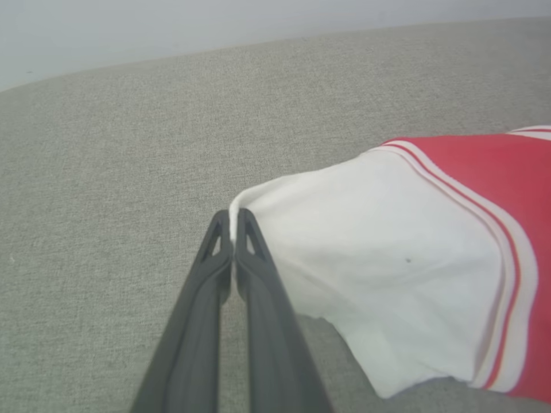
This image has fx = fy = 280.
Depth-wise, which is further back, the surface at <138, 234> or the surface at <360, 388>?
The surface at <138, 234>.
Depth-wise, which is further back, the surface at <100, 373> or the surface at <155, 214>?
The surface at <155, 214>.
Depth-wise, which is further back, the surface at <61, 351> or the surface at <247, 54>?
The surface at <247, 54>.
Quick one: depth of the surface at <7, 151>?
Approx. 236 mm.
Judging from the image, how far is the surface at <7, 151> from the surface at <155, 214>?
Approx. 187 mm.
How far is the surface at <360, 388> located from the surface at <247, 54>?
Approx. 326 mm.
